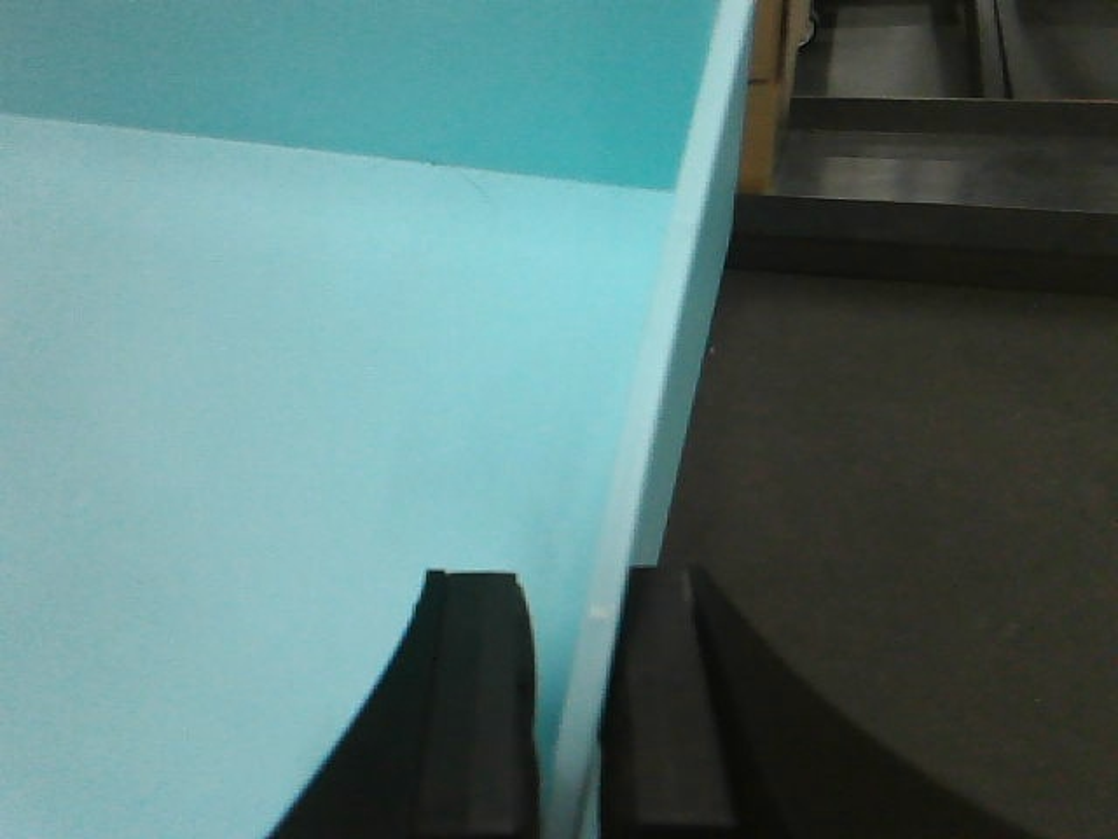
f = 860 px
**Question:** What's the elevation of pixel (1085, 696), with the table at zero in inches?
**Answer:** 0.0

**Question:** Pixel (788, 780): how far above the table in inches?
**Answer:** 16.0

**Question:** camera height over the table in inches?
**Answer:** 18.8

